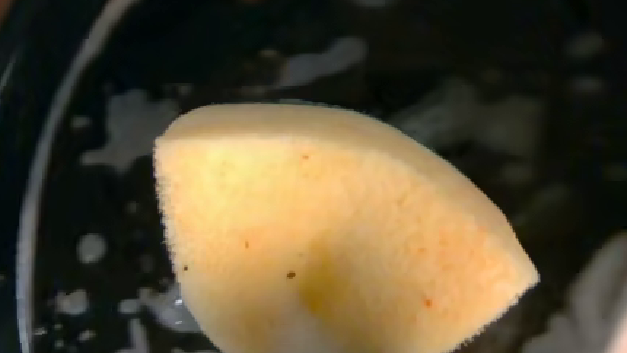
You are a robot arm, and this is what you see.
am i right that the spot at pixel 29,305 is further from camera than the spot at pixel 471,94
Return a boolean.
True

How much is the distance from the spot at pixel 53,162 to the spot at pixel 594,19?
17.5 centimetres or so.

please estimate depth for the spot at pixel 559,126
Roughly 13.2 centimetres.

